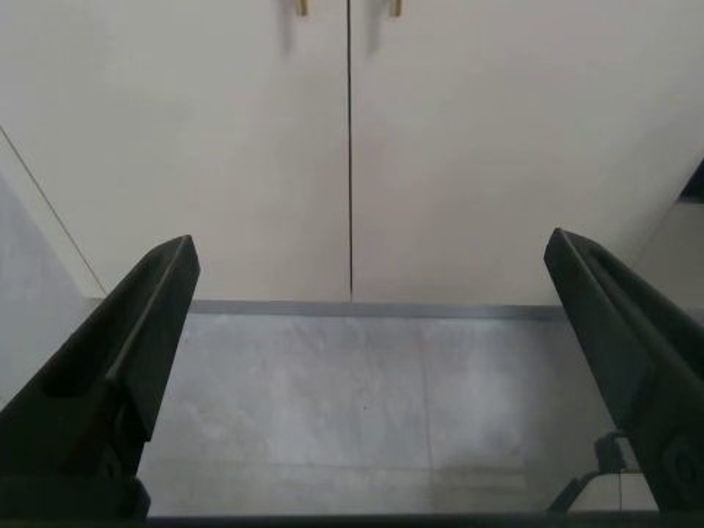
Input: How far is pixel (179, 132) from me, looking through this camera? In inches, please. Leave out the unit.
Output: 20.7
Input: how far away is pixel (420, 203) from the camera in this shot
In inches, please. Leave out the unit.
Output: 23.7
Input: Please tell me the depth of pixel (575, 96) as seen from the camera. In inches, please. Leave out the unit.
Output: 19.5
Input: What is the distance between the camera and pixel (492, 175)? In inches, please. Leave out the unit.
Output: 22.5
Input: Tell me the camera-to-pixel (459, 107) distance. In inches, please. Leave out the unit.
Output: 19.9
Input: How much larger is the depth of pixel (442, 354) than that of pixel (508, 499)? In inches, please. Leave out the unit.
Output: 5.8
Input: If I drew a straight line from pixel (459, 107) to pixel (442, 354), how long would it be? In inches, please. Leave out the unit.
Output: 17.0
